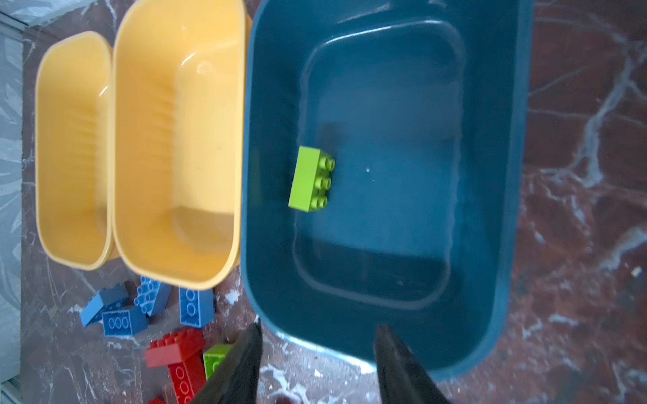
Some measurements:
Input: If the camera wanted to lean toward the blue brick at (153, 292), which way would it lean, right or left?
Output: left
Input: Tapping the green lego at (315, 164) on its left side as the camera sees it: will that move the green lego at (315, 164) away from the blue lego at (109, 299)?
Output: yes
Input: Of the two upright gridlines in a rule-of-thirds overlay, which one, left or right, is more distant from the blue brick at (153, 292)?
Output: right
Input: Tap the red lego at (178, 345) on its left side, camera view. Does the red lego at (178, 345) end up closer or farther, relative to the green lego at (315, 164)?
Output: closer
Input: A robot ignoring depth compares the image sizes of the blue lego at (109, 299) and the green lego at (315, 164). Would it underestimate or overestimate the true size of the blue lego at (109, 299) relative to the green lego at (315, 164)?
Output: underestimate
